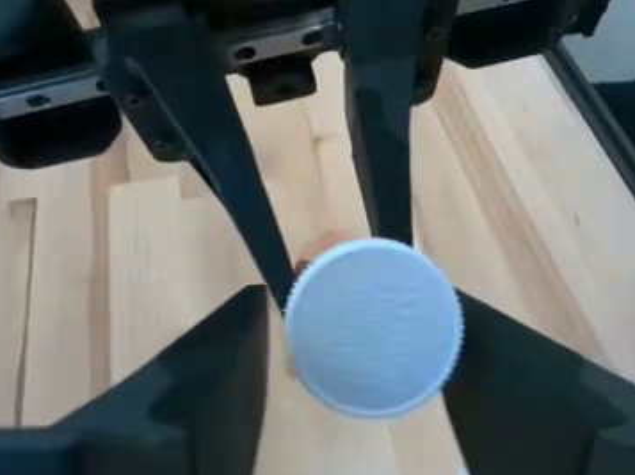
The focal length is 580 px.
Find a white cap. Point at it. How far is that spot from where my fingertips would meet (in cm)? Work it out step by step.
Where the fingertips would meet: at (353, 309), depth ≈ 11.0 cm
White cap: at (374, 326), depth ≈ 8.2 cm
Ahead = object depth - fingertip depth = 8.2 - 11.0 = -2.8 cm
Right of the fingertips ≈ 0.0 cm
Down from the fingertips ≈ -0.2 cm
Straight-line distance = √(ahead² + right² + down²) = √((-2.8)² + 0.0² + (-0.2)²) = 2.8 cm
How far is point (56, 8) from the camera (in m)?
0.150
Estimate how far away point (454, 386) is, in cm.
9.3
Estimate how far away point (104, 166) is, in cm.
36.8
